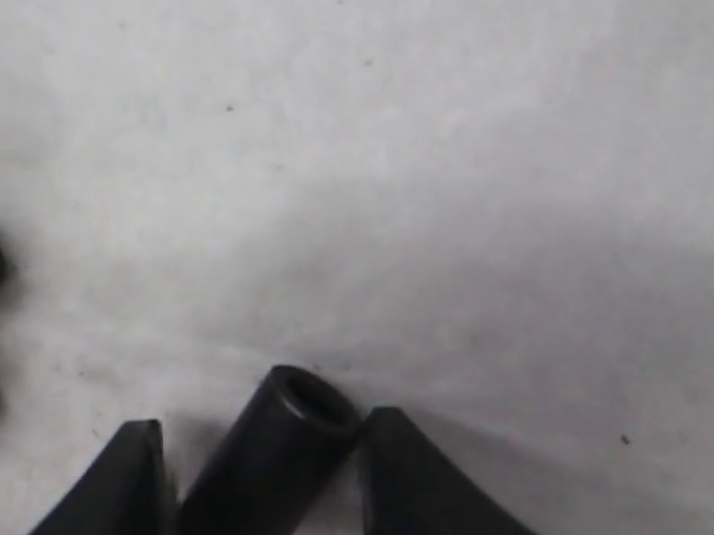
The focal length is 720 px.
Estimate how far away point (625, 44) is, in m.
0.10
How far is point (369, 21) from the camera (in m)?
0.11
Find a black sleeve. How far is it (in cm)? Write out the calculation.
Location: (260, 482)
Opposite edges: (216, 450), (307, 512)
Span in the image = √((307 - 216)² + (512 - 450)²) = 110 px
Actual span ≈ 1.7 cm
Distance from the camera = focal length · actual span / span in the image = 720 · 1.7 / 110 = 11.1 cm
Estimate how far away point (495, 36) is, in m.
0.11
